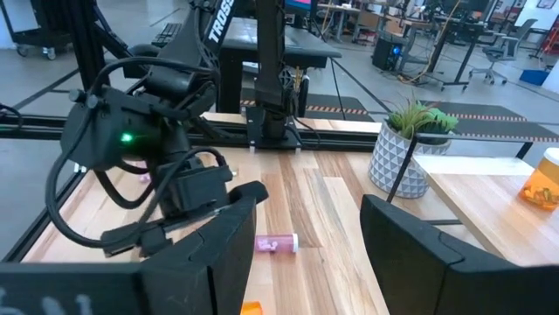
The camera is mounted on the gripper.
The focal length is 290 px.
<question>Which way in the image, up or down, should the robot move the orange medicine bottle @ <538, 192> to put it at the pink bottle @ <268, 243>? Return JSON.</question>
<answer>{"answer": "down"}</answer>
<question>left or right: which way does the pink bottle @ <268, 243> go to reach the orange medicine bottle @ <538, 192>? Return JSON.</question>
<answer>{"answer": "right"}</answer>
